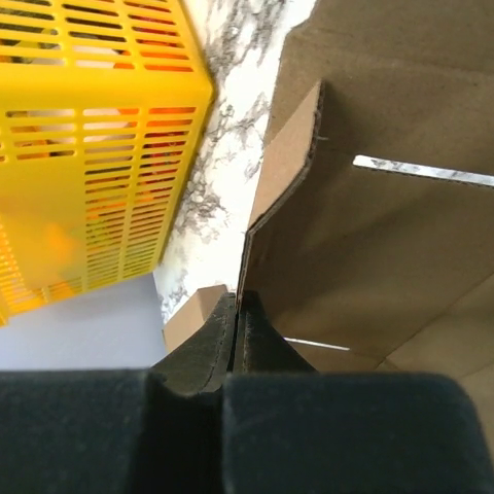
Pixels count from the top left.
Operator: how far in front of the tool tip is the thin brown cardboard paper box seen at (x=453, y=277), along the approach
(Unit: centimeters) Reply in plain English.
Robot: Estimated 0.9 cm.
Operator: Check whether the thin brown cardboard paper box seen at (x=453, y=277) lies right of the TCP. (Y/N)
Robot: Y
